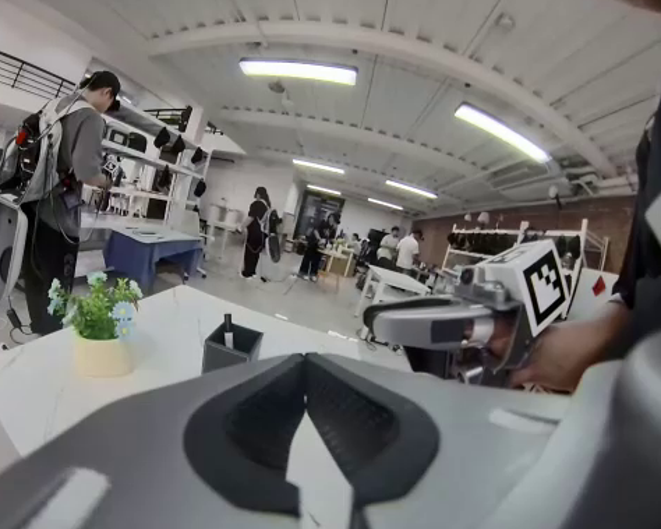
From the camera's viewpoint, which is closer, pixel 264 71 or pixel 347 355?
pixel 347 355

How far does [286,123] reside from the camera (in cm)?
314.4

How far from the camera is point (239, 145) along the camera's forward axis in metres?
3.974

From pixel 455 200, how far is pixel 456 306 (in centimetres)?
551.4

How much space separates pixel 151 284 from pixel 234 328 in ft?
5.481

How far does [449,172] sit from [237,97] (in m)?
4.151

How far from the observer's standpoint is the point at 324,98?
2.463 meters

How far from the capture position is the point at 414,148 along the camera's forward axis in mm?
3227

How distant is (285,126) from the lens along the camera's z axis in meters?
3.188

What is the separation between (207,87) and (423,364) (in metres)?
4.075

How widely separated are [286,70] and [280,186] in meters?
2.975

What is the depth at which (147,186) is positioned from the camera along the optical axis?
3.652 meters

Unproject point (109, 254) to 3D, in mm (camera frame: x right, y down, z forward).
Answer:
(-2032, -63, 1315)

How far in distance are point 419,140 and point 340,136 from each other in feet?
4.232

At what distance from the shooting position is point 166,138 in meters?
1.686

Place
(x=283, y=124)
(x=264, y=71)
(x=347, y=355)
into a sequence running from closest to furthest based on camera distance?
1. (x=347, y=355)
2. (x=264, y=71)
3. (x=283, y=124)

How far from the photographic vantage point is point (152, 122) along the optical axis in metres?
1.503

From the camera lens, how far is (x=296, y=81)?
2140 mm

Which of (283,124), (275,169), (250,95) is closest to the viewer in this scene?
(250,95)

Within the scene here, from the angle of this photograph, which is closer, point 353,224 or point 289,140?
point 289,140

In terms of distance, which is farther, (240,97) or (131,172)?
(131,172)

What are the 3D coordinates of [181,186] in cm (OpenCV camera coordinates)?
(-242.5, -129.6, 279.9)

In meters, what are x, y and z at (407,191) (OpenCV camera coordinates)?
(1.808, -1.638, 4.633)
